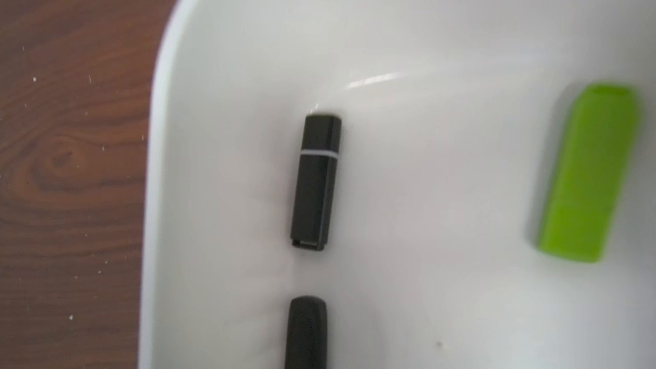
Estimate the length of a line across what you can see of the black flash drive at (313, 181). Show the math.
Physical size ≈ 1.7 cm
Edge pixels: (297, 179), (334, 184)
Size in pixels = √((334 − 297)² + (184 − 179)²) = 37 px
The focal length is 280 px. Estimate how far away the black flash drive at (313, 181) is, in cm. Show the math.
Depth = focal length × physical size ÷ size in pixels = 280 × 1.7 ÷ 37 = 12.9 cm
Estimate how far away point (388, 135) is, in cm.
12.6
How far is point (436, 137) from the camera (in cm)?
12.1
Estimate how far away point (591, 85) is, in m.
0.10
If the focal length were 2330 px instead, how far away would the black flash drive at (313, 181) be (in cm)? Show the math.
Depth = focal length × physical size ÷ size in pixels = 2330 × 1.7 ÷ 37 = 107.1 cm
